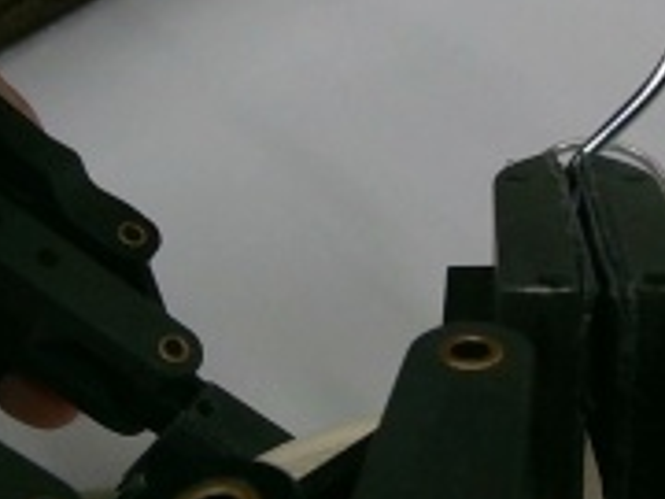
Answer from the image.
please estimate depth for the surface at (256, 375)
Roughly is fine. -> 22 cm
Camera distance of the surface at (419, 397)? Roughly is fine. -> 7 cm
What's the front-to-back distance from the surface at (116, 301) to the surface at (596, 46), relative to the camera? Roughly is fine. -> 12 cm
